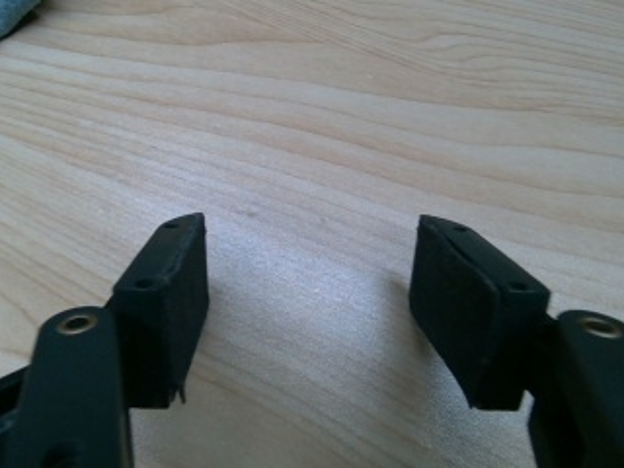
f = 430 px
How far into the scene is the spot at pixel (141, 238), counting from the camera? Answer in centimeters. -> Approximately 11.2cm.
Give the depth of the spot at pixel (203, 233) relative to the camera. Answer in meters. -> Approximately 0.090m.
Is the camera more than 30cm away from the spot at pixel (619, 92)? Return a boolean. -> false
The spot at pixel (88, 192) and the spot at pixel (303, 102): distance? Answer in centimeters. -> Approximately 7.3cm.
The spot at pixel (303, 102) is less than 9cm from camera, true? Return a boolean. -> false
